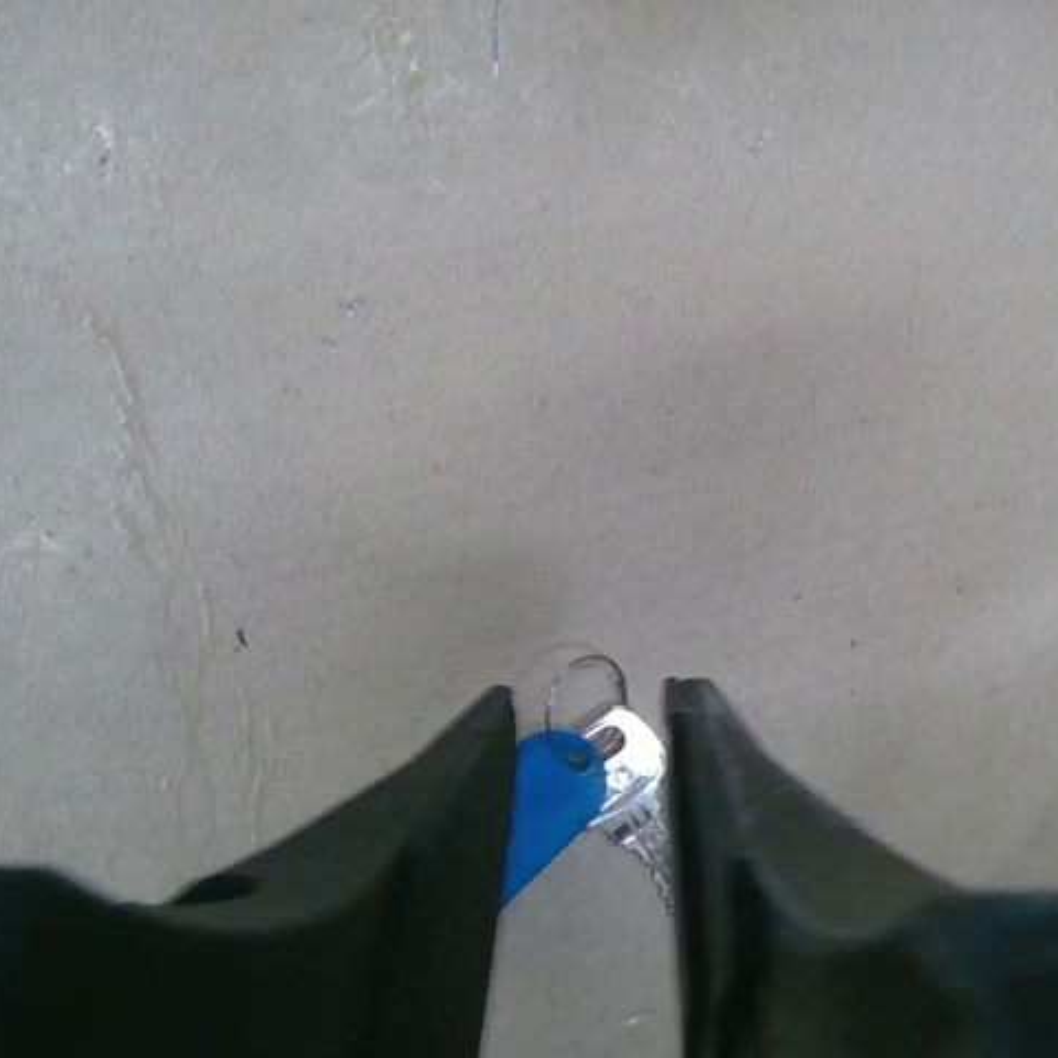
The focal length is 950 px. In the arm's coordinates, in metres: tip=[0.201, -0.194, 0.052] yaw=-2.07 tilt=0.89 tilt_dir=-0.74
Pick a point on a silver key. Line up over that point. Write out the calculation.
Silver key: at (622, 739)
Where the gripper would land: (553, 662)
Offset right in the picture ~ 0.014 m
Offset up in the picture ~ -0.016 m
Picture right, in the arm's axes = (cos(yaw), sin(yaw)) = (cos(-2.07), sin(-2.07)) = (-0.479, -0.878)
Picture up, in the arm's axes = (-sin(yaw), cos(yaw)) = (0.878, -0.479)
Move = offset right * picture right + offset up * picture up = 0.014 * (-0.479, -0.878) + (-0.016) * (0.878, -0.479) = (-0.021, -0.005) m
New position = tip + move = (0.201, -0.194) + (-0.021, -0.005) = (0.180, -0.199) m
Distance to move = sqrt((-0.021)**2 + (-0.005)**2) = 0.022 m
Already lined up (within 0.02 m)? 0.022 >= 0.02, so no
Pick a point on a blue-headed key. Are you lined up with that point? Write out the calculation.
Blue-headed key: at (558, 794)
Where the gripper would land: (553, 662)
Offset right in the picture ~ 0.000 m
Offset up in the picture ~ -0.025 m
Picture right, in the arm's axes = (cos(yaw), sin(yaw)) = (cos(-2.07), sin(-2.07)) = (-0.479, -0.878)
Picture up, in the arm's axes = (-sin(yaw), cos(yaw)) = (0.878, -0.479)
Move = offset right * picture right + offset up * picture up = 0.000 * (-0.479, -0.878) + (-0.025) * (0.878, -0.479) = (-0.022, 0.012) m
New position = tip + move = (0.201, -0.194) + (-0.022, 0.012) = (0.179, -0.182) m
Distance to move = sqrt((-0.022)**2 + 0.012**2) = 0.025 m
Lined up (within 0.02 m)? 0.025 >= 0.02, so no
